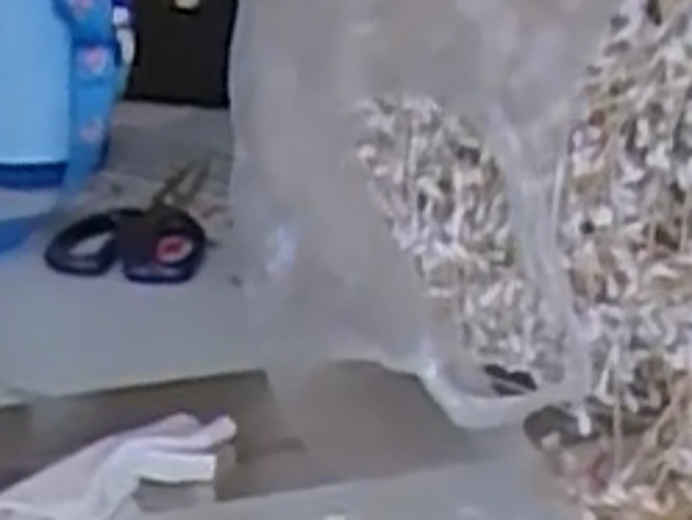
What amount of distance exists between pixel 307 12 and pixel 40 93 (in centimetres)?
27.1

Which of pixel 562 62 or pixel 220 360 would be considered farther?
pixel 220 360

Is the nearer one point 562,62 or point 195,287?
point 562,62

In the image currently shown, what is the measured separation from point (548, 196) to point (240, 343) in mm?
212

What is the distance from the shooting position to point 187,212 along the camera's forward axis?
40.86 inches

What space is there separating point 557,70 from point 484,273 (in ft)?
0.340

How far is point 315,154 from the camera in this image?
2.839 ft

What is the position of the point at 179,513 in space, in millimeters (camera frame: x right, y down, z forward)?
(-77, 117, 755)

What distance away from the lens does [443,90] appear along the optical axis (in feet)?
2.688

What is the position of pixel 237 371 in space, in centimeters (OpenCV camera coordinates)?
(-5.8, 5.9, 87.1)

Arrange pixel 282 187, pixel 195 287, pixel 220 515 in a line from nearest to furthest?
pixel 220 515, pixel 282 187, pixel 195 287

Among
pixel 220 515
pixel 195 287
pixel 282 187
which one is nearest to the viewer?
pixel 220 515

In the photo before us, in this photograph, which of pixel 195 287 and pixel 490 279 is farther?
pixel 195 287

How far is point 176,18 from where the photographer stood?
119.7cm

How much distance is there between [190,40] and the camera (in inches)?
47.51

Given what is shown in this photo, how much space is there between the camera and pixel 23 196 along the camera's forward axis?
42.90 inches

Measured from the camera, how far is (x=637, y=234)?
765 millimetres

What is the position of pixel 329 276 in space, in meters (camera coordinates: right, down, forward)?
(-0.008, 0.008, 0.764)

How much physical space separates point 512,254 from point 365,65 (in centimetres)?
13.8

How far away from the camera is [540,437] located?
0.799 meters

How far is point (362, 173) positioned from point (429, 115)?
0.201ft

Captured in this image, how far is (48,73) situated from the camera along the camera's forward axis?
106.8 centimetres

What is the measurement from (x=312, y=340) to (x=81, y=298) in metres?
0.231
